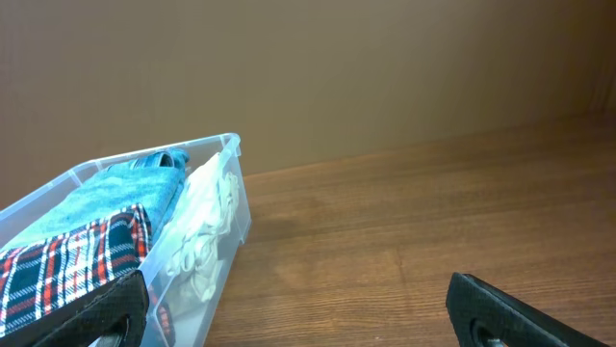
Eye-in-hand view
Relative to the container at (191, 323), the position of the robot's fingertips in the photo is higher.
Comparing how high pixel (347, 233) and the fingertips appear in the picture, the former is higher.
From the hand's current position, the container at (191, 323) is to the left.
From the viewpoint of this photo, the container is 285 mm away.
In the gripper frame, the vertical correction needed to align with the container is 174 mm down.
